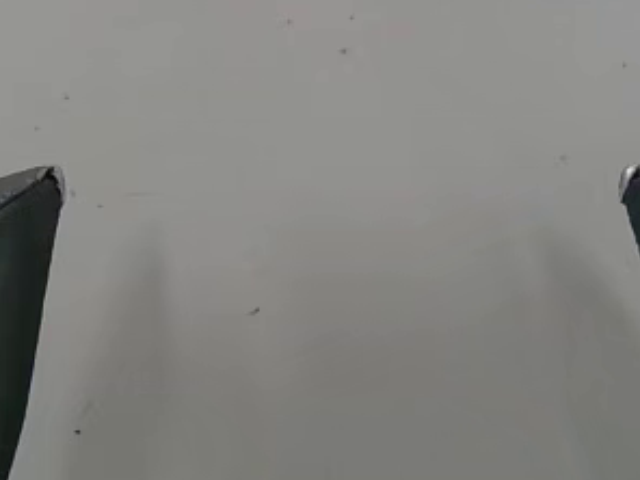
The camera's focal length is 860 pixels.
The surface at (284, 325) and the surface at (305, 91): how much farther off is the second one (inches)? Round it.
The surface at (305, 91) is 1 inch farther back.
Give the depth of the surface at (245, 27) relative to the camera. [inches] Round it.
It's 7 inches away.
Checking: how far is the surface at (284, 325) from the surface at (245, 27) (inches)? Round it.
About 3 inches apart.
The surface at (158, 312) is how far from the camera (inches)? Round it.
Somewhere near 6 inches.
